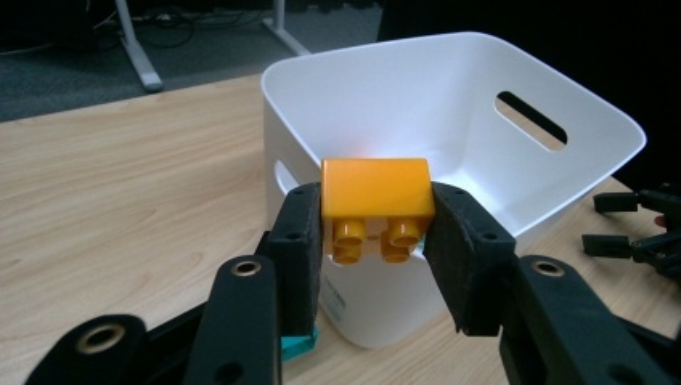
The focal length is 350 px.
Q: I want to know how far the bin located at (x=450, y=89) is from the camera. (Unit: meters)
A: 0.367 meters
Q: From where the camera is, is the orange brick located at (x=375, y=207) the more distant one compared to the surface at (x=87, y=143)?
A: nope
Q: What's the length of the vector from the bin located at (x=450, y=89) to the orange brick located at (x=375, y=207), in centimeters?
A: 31.9 centimeters
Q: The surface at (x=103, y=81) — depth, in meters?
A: 1.418 meters
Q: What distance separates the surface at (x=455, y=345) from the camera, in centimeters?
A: 28.2 centimeters
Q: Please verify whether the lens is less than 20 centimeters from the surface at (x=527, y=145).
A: nope
